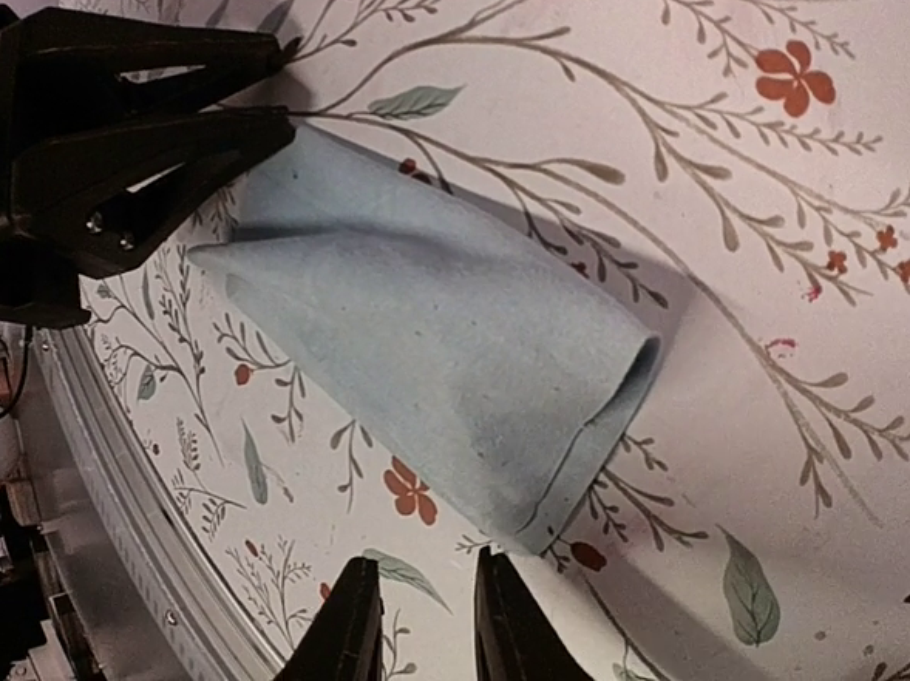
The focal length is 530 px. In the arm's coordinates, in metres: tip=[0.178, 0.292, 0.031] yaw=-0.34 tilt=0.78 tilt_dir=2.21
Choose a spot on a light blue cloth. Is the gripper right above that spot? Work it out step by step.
Light blue cloth: at (490, 365)
Going straight down, the gripper lands at: (491, 534)
Gap right in the image ~ 0.006 m
Gap up in the image ~ 0.041 m
Image right, in the arm's axes = (cos(yaw), sin(yaw)) = (cos(-0.34), sin(-0.34)) = (0.943, -0.333)
Image up, in the arm's axes = (-sin(yaw), cos(yaw)) = (0.333, 0.943)
Move = gap right * image right + gap up * image up = 0.006 * (0.943, -0.333) + 0.041 * (0.333, 0.943) = (0.019, 0.037) m
Goal = tip + move = (0.178, 0.292) + (0.019, 0.037) = (0.197, 0.329) m
Length of the move = sqrt(0.019**2 + 0.037**2) = 0.042 m
Lined up (within 0.02 m)? 0.042 >= 0.02, so no
